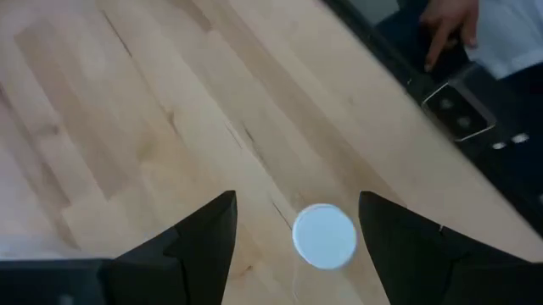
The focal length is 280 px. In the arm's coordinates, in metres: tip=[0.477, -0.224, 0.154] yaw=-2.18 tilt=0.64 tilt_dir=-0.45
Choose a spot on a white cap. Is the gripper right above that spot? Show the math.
White cap: at (323, 230)
Going straight down, the gripper lands at: (302, 214)
Gap right in the image ≈ 0.013 m
Gap up in the image ≈ -0.009 m
Image right, in the arm's axes = (cos(yaw), sin(yaw)) = (cos(-2.18), sin(-2.18)) = (-0.572, -0.820)
Image up, in the arm's axes = (-sin(yaw), cos(yaw)) = (0.820, -0.572)
Move = gap right · image right + gap up · image up = 0.013 · (-0.572, -0.820) + (-0.009) · (0.820, -0.572) = (-0.015, -0.006) m
New position = tip + move = (0.477, -0.224) + (-0.015, -0.006) = (0.462, -0.230) m
Distance to move = √((-0.015)² + (-0.006)²) = 0.016 m
Lined up (within 0.02 m)? 0.016 < 0.02, so yes
